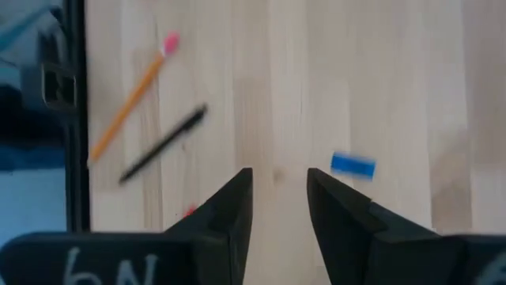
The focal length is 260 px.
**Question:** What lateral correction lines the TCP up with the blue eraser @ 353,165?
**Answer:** Right 11.0 centimeters

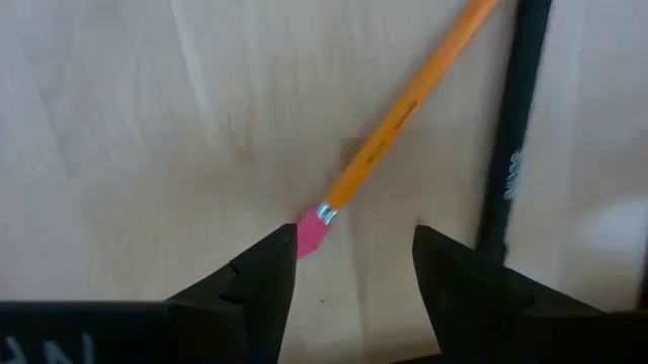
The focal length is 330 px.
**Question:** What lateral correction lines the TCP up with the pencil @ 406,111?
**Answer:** Right 1.7 centimeters

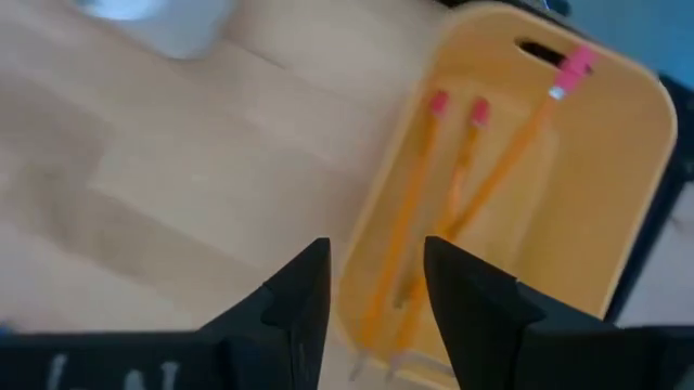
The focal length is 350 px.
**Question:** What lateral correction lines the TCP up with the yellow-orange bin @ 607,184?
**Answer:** Right 15.2 centimeters

